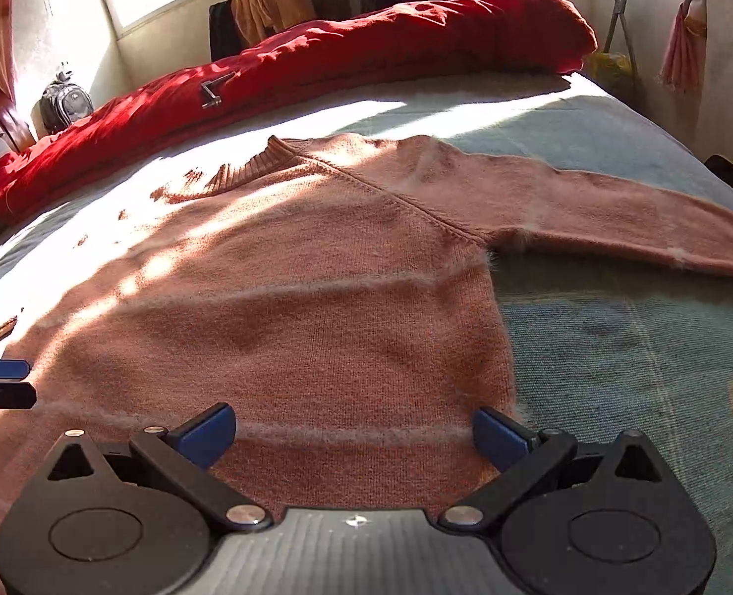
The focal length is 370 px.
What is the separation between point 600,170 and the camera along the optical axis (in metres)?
0.29

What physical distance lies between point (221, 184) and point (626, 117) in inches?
22.58

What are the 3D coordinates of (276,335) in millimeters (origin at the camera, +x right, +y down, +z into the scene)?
(-48, 20, 192)

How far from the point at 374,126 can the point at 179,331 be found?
0.33 metres

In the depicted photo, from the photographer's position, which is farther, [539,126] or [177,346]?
[539,126]

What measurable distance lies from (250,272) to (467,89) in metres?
0.48

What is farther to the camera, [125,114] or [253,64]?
[125,114]

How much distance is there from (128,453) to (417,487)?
0.10 metres

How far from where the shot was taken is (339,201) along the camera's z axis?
0.27 meters

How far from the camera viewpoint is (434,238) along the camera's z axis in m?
0.22

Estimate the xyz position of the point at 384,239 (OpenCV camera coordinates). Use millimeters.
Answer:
(12, -37, 232)

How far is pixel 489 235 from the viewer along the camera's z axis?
211 mm

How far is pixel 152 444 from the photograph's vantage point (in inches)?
2.93

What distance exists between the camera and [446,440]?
0.14m

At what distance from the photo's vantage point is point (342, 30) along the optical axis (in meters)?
0.54

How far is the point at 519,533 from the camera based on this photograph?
4.7cm

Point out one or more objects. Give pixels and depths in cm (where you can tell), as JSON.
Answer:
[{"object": "pink knit sweater", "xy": [290, 300], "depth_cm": 20.5}, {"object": "pale blue-grey bedspread", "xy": [617, 359], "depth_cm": 15.9}, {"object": "red duvet", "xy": [319, 67], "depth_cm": 57.1}, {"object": "dark backpack", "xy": [67, 102]}]

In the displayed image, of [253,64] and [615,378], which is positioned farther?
[253,64]
